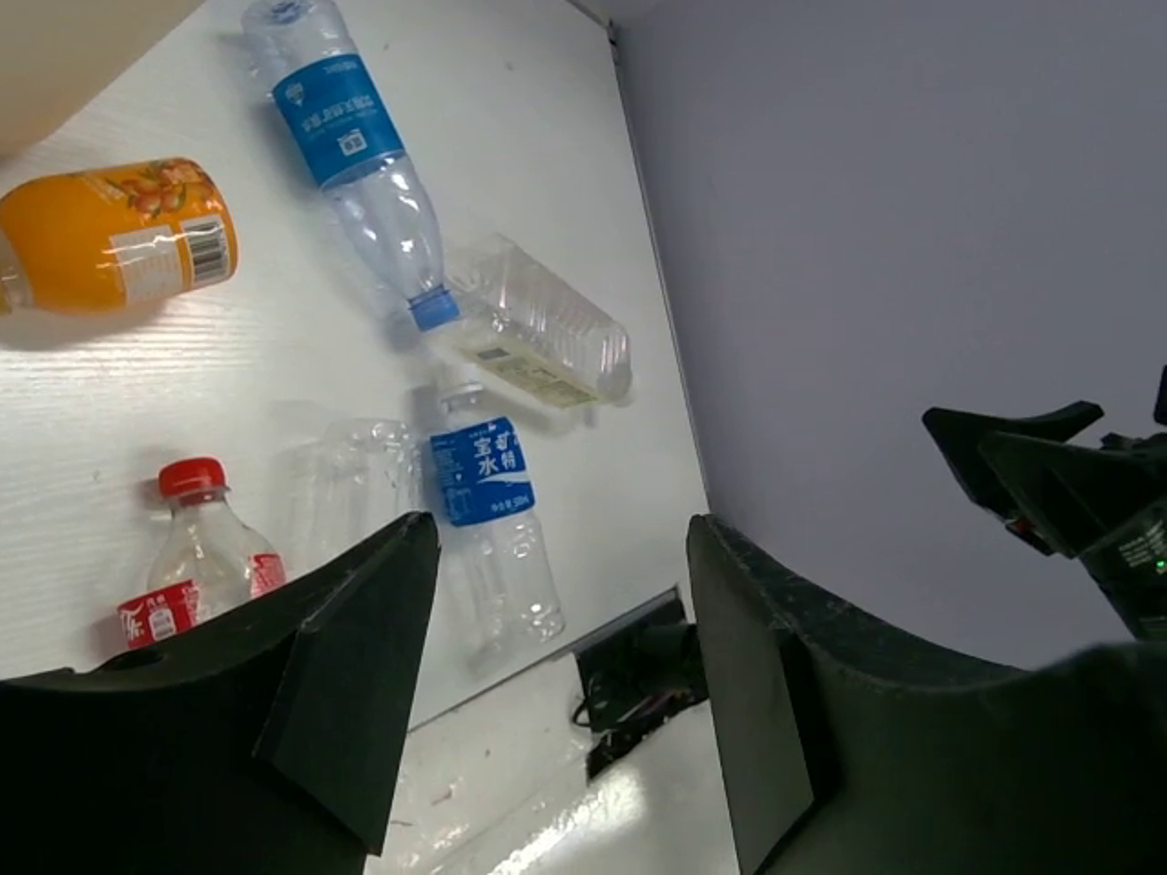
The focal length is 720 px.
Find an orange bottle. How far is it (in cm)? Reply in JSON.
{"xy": [95, 241], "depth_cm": 30.3}
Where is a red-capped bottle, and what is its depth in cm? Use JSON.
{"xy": [216, 564], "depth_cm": 34.4}
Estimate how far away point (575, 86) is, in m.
0.802
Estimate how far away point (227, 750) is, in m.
0.065
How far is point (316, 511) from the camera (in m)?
0.437
